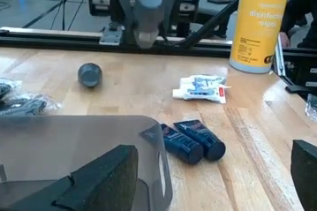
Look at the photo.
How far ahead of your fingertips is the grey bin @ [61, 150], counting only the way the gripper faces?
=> Roughly 17.9 cm.
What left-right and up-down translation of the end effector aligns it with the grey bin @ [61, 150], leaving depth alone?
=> 14.9 cm to the left and 10.4 cm down.
